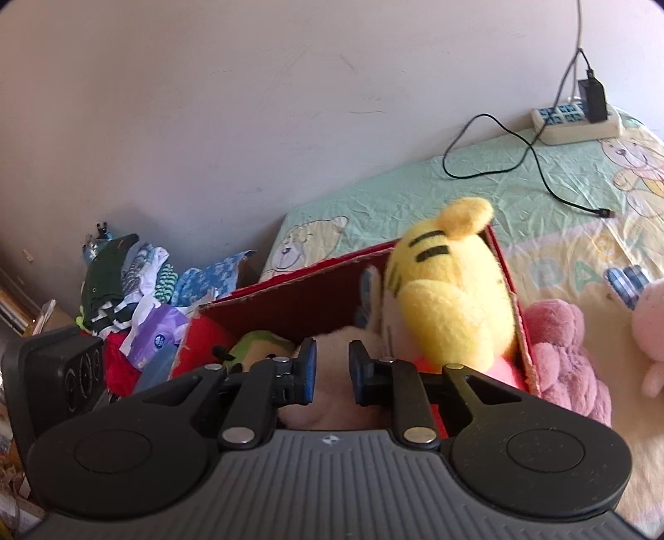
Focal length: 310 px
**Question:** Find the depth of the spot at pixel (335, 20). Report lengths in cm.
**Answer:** The camera is 37.5 cm from the spot at pixel (335, 20).

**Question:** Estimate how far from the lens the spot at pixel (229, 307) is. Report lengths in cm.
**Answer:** 30.1 cm or so.

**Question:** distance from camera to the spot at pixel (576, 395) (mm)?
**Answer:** The camera is 145 mm from the spot at pixel (576, 395).

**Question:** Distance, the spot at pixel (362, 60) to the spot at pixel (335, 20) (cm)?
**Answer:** 8.4 cm or so.

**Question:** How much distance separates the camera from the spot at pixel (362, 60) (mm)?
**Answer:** Depth: 424 mm.

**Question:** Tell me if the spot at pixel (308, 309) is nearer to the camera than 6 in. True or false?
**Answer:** False

